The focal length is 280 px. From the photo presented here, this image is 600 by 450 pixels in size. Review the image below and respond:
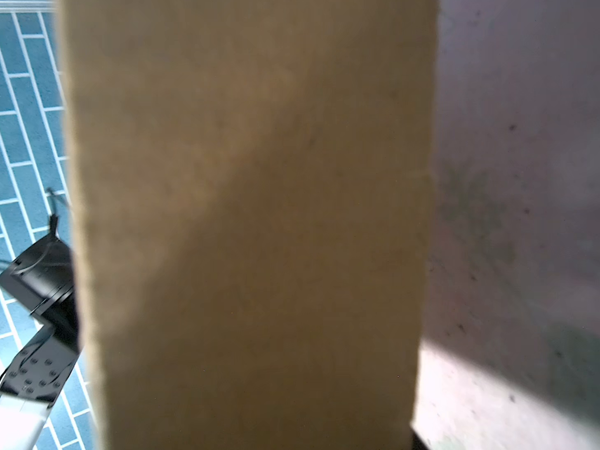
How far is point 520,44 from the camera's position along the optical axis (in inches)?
3.04

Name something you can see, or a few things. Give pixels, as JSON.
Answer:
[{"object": "cardboard wall", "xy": [250, 226]}]

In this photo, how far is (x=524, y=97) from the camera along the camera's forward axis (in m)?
0.08

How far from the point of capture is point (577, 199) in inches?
2.91

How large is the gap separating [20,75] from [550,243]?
2.634ft

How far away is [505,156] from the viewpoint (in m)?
0.09

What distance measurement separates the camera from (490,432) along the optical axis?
11.0cm

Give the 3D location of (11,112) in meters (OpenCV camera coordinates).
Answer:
(-0.567, -0.207, 0.503)

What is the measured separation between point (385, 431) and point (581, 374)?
6.1 centimetres

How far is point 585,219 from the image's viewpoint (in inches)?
2.89

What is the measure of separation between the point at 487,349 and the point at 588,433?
28 mm

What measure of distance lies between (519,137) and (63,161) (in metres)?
0.73

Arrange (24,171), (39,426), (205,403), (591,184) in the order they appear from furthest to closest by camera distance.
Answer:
1. (24,171)
2. (39,426)
3. (591,184)
4. (205,403)

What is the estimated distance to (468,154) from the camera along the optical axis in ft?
0.31

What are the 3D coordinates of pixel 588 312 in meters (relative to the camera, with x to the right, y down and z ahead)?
(0.072, 0.021, 0.076)

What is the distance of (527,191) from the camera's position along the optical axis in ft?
0.27

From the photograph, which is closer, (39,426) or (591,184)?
(591,184)
